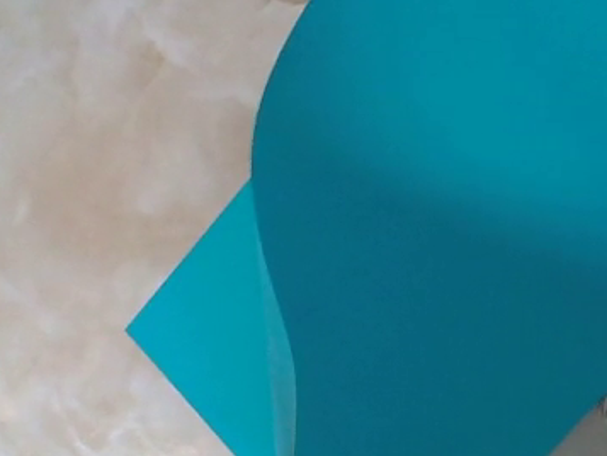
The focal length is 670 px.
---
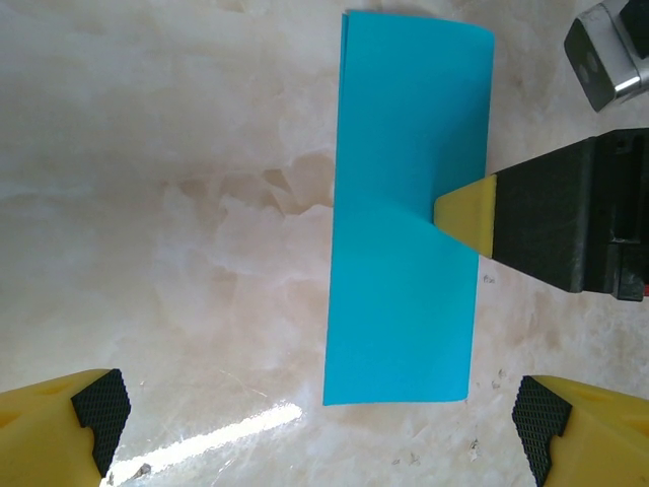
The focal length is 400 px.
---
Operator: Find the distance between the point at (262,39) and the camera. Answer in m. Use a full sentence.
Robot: From where the picture was taken, the point at (262,39) is about 0.168 metres away.
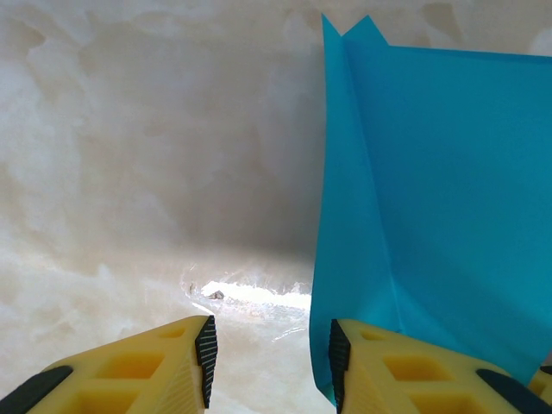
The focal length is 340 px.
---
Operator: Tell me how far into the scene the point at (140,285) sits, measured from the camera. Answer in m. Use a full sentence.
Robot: The camera is separated from the point at (140,285) by 0.131 metres.
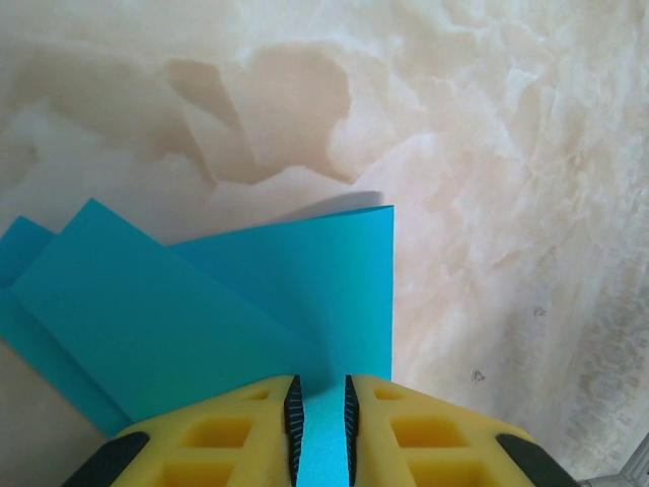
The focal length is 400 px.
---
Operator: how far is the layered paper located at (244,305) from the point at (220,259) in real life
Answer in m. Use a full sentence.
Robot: The distance from the point at (220,259) to the layered paper located at (244,305) is 0.011 metres.
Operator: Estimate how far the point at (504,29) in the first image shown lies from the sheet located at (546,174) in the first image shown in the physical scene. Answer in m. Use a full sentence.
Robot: The point at (504,29) in the first image shown lies at a distance from the sheet located at (546,174) in the first image shown of about 0.037 metres.
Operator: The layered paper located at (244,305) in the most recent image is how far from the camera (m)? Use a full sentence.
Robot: In camera coordinates, the layered paper located at (244,305) in the most recent image has a depth of 0.077 metres.
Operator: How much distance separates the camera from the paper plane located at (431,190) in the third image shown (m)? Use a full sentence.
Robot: As far as I can tell, the paper plane located at (431,190) in the third image shown is 0.117 metres from the camera.
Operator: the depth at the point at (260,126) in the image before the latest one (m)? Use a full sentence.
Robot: From where the picture was taken, the point at (260,126) in the image before the latest one is about 0.115 metres away.
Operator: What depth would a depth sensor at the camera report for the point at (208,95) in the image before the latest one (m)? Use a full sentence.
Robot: The range from the camera to the point at (208,95) in the image before the latest one is 0.113 metres.
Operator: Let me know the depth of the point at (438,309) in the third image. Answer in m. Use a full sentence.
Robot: The distance between the lens and the point at (438,309) in the third image is 0.124 metres.
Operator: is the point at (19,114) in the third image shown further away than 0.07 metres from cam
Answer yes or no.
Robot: yes
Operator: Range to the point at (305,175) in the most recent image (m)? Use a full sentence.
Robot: The point at (305,175) in the most recent image is at a depth of 0.085 metres.
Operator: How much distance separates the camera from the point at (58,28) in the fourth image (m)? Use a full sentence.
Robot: The camera is separated from the point at (58,28) in the fourth image by 0.054 metres.
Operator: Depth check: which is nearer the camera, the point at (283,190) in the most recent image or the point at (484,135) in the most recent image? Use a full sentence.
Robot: Of the point at (484,135) in the most recent image and the point at (283,190) in the most recent image, the one nearer the lens is the point at (283,190) in the most recent image.
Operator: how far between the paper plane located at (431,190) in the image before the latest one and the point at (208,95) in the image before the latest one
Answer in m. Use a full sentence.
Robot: The distance from the paper plane located at (431,190) in the image before the latest one to the point at (208,95) in the image before the latest one is 0.083 metres.
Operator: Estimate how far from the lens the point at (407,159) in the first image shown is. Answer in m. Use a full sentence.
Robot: From the lens, the point at (407,159) in the first image shown is about 0.160 metres away.
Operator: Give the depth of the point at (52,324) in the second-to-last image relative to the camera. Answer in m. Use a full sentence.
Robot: Seen from the camera, the point at (52,324) in the second-to-last image lies at a depth of 0.137 metres.
